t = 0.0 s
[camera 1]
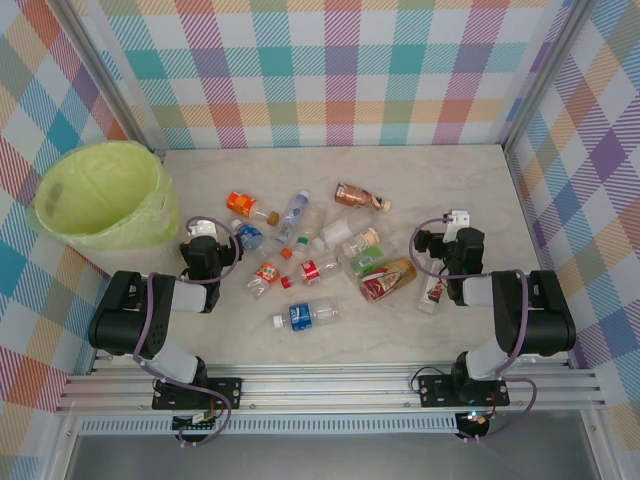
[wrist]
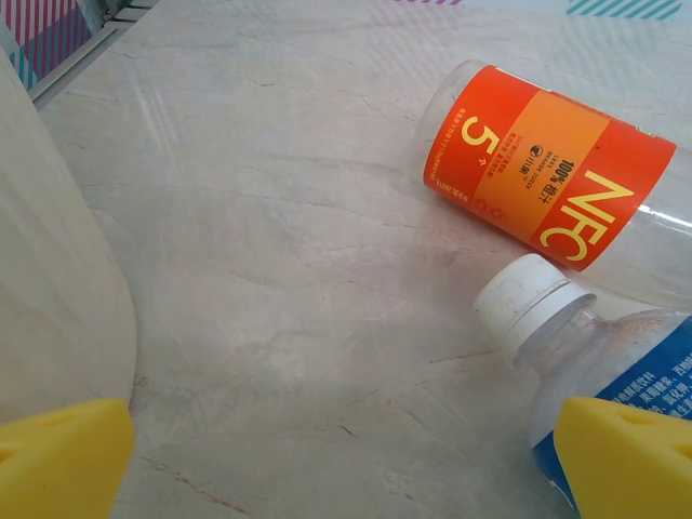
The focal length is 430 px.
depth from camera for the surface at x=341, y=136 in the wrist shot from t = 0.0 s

around 247 mm

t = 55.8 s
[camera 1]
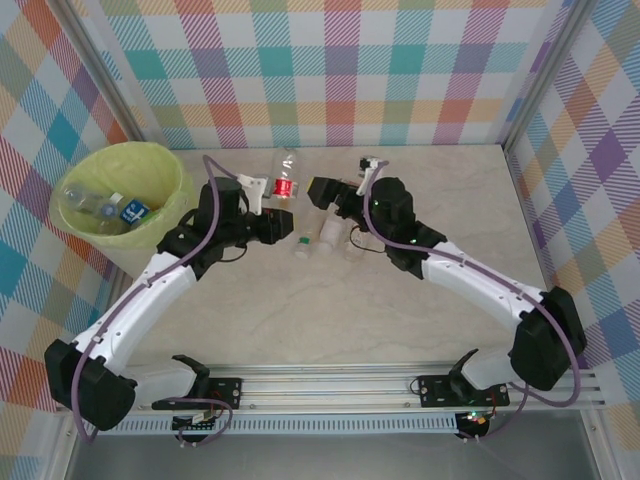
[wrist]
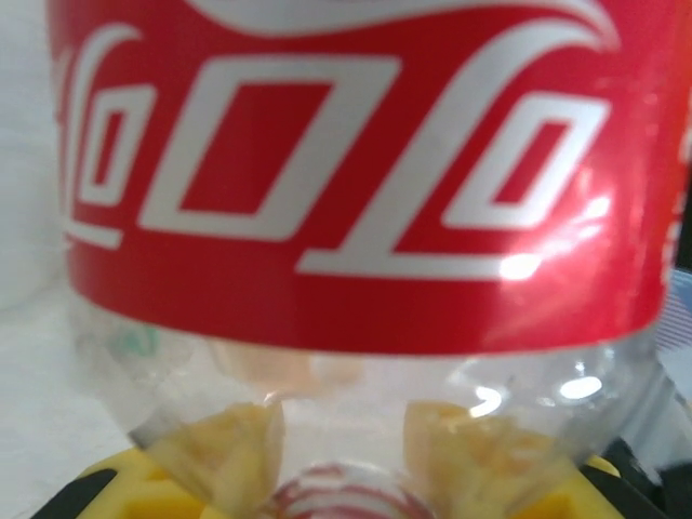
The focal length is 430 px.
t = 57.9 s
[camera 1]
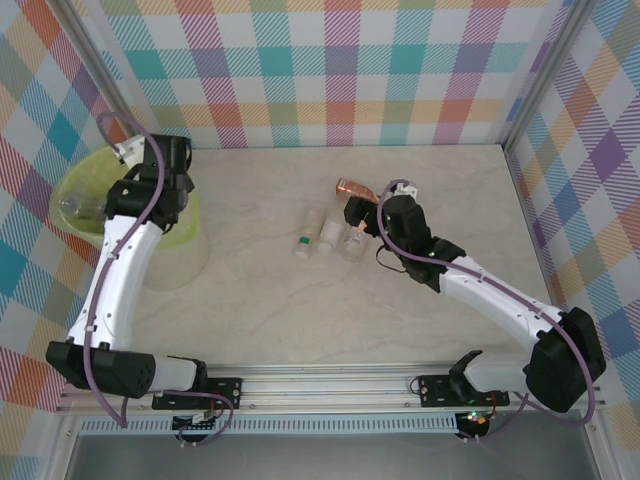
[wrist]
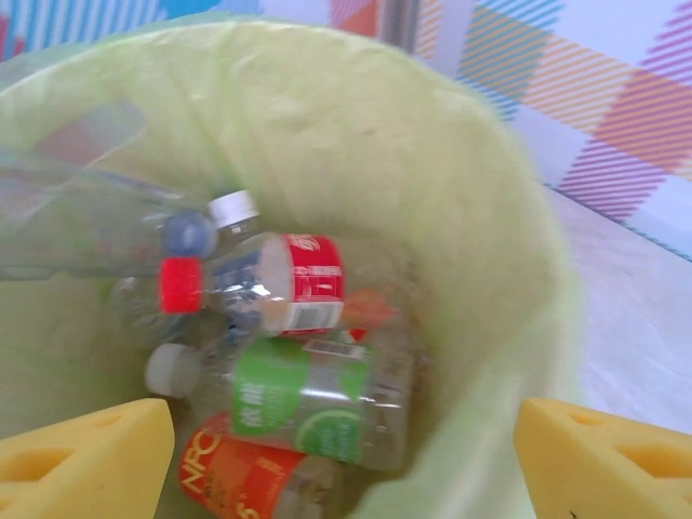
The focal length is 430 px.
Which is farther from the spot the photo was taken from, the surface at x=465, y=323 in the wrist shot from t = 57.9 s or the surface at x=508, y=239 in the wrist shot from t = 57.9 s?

the surface at x=465, y=323 in the wrist shot from t = 57.9 s

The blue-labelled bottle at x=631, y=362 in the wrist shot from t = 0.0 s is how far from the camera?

around 100 mm

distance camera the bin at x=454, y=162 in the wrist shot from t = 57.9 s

around 207 mm

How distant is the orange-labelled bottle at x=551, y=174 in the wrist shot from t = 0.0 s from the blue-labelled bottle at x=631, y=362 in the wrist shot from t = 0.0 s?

around 77 mm

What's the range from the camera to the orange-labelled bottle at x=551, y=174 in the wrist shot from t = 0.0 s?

around 153 mm

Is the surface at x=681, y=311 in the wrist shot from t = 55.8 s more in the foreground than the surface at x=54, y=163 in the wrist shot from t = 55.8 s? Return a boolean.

false

